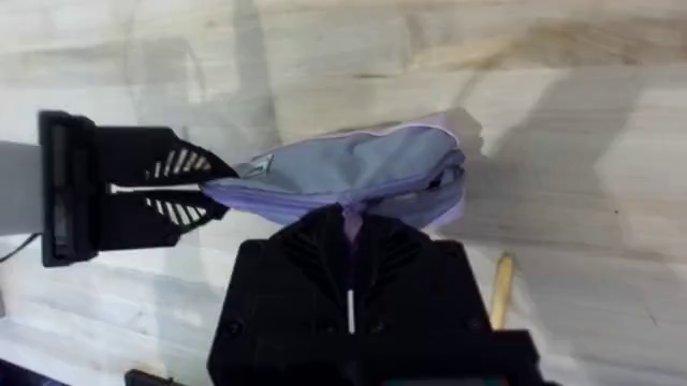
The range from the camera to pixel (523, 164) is 306 mm.
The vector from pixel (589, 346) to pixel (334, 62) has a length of 317 mm.
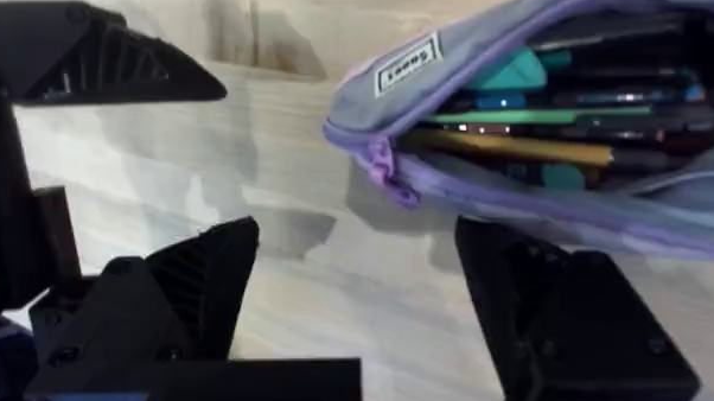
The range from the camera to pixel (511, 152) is 228 mm.
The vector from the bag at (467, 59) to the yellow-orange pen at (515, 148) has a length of 75 mm.
